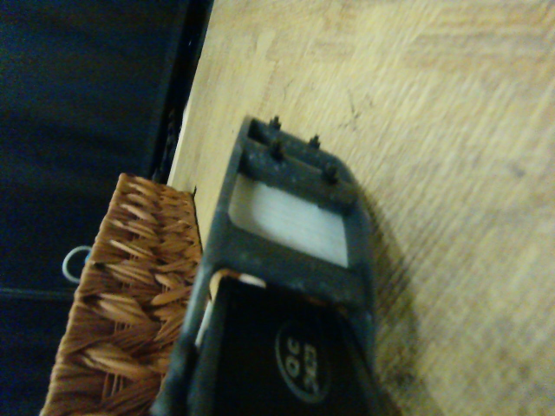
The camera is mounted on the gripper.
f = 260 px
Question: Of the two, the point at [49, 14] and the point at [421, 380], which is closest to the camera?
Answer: the point at [421, 380]

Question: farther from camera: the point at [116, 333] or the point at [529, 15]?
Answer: the point at [116, 333]

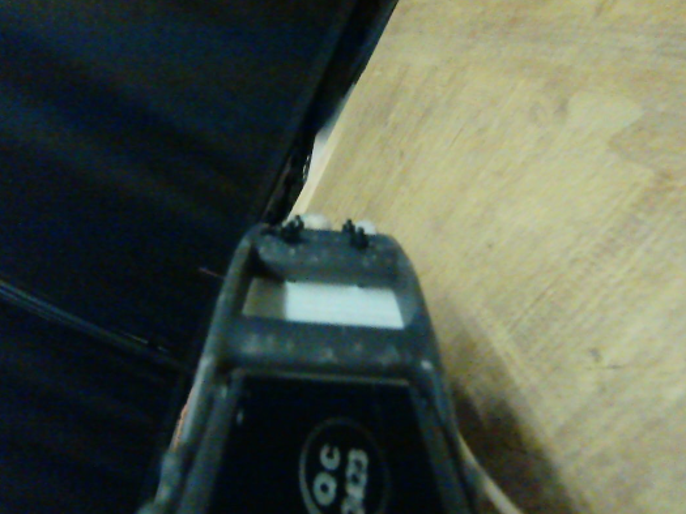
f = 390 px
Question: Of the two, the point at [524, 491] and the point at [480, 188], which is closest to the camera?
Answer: the point at [524, 491]

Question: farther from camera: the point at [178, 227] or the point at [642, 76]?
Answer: the point at [178, 227]

